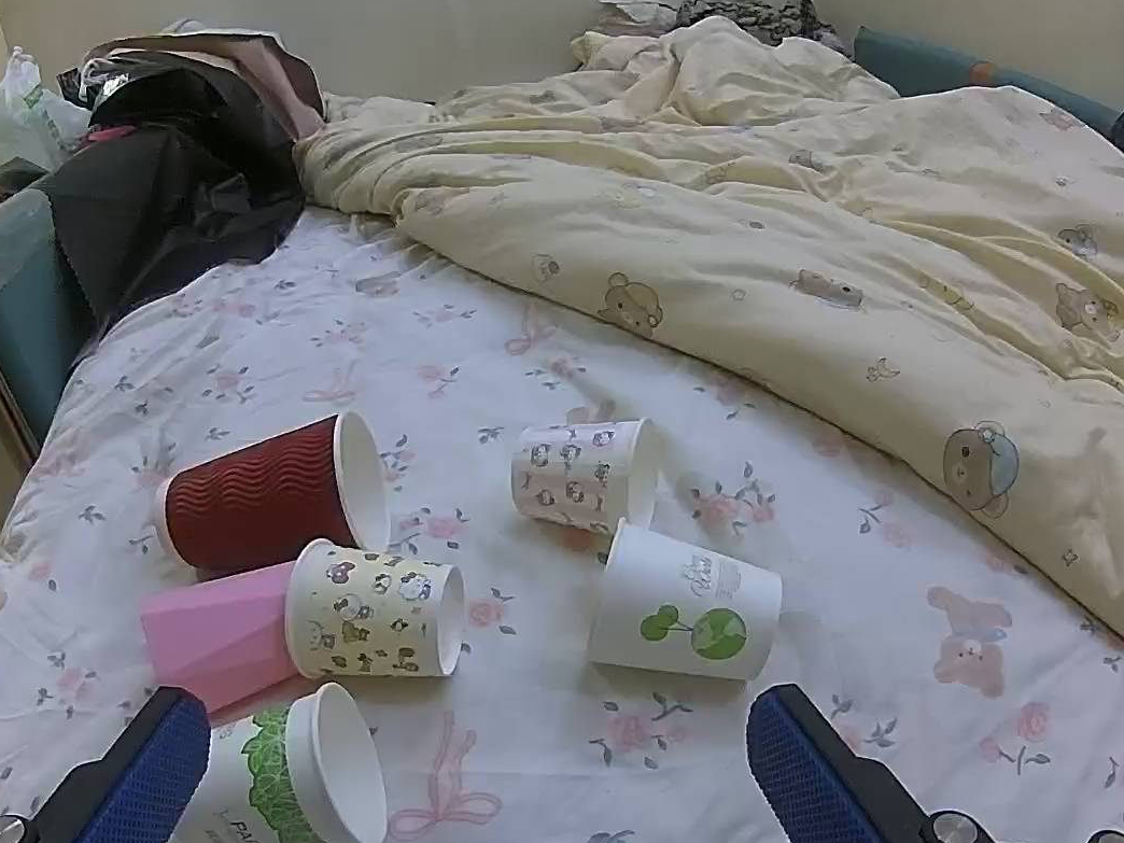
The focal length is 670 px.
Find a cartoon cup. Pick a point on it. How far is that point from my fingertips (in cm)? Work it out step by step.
Where the fingertips would meet: at (482, 686), depth ≈ 12.9 cm
Cartoon cup: at (679, 606), depth ≈ 27.2 cm
Forward = object depth − fingertip depth = 27.2 − 12.9 = 14.3 cm
Right of the fingertips ≈ 8.5 cm
Down from the fingertips ≈ 0.7 cm
Distance = √(forward² + right² + down²) = √(14.3² + 8.5² + 0.7²) = 16.7 cm
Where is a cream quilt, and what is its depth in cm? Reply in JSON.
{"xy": [955, 276], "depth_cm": 42.2}
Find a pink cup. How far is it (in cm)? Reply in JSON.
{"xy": [213, 641], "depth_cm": 29.0}
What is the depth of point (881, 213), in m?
0.535
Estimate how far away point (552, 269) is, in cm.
53.6
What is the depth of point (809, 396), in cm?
39.0
